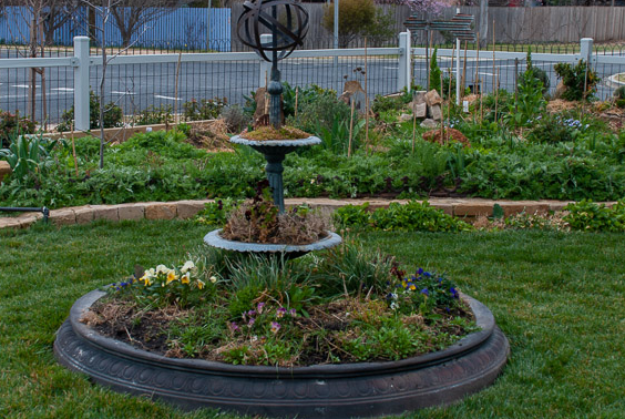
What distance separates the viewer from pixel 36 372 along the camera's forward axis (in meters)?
3.78

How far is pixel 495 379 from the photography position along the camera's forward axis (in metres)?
3.93

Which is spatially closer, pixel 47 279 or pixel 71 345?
pixel 71 345

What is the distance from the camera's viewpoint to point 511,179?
7.42 m

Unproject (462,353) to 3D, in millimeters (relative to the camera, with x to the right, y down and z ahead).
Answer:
(693, 662, 3869)

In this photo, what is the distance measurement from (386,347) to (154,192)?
3964 millimetres

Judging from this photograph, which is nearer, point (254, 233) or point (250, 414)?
point (250, 414)

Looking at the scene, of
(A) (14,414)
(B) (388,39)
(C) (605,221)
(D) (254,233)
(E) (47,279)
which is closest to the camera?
(A) (14,414)

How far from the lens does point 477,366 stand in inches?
152

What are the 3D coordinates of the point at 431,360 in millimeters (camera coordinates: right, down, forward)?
(531, 673, 3730)

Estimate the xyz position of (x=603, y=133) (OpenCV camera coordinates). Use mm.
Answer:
(3379, -885, 9655)

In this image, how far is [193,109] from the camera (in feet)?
35.7

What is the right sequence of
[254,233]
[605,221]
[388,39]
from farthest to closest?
[388,39] → [605,221] → [254,233]

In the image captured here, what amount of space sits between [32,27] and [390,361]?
11028mm

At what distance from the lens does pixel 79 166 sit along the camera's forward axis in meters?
7.48

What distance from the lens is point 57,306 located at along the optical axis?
4721 mm

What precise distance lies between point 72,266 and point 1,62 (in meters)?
3.34

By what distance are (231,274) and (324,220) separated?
0.58 m

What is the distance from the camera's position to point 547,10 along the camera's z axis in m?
40.4

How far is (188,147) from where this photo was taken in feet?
28.3

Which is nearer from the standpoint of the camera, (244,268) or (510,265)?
(244,268)

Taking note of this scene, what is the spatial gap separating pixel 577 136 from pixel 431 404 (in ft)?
20.6

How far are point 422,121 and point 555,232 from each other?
4.44m
